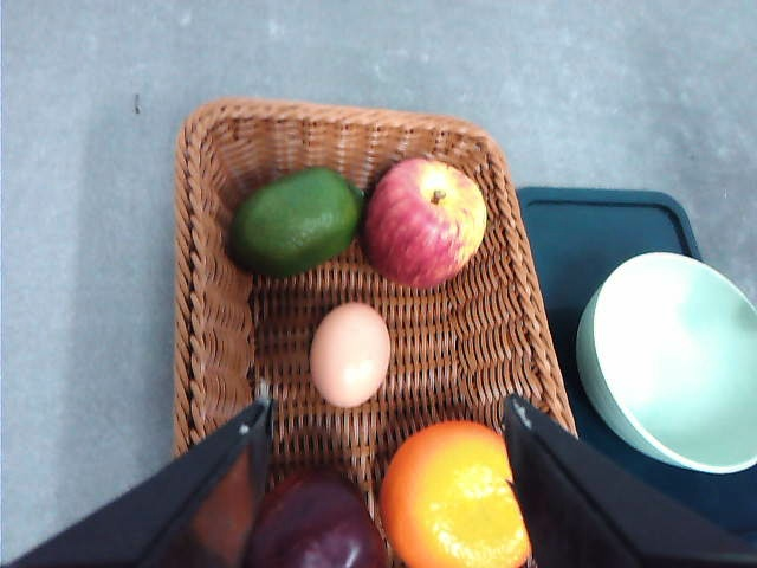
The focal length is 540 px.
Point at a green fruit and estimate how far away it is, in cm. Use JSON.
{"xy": [301, 219], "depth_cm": 28.8}
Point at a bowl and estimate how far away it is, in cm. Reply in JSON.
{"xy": [666, 346], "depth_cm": 39.3}
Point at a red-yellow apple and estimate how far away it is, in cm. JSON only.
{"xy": [427, 210], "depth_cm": 29.2}
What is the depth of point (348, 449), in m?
0.303
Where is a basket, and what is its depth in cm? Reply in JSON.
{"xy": [471, 342], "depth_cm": 33.6}
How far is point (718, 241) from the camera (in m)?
0.463
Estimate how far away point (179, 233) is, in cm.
26.8
